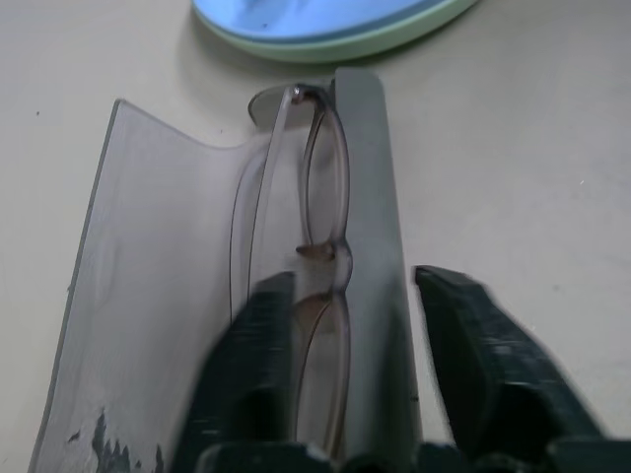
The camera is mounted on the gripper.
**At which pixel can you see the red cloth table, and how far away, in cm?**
I can't see the red cloth table here.

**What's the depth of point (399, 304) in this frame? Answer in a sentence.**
The distance between the lens and point (399, 304) is 11.1 cm.

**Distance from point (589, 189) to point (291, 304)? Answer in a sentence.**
Point (589, 189) lies at a distance from point (291, 304) of about 10.3 cm.

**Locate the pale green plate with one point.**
(335, 43)

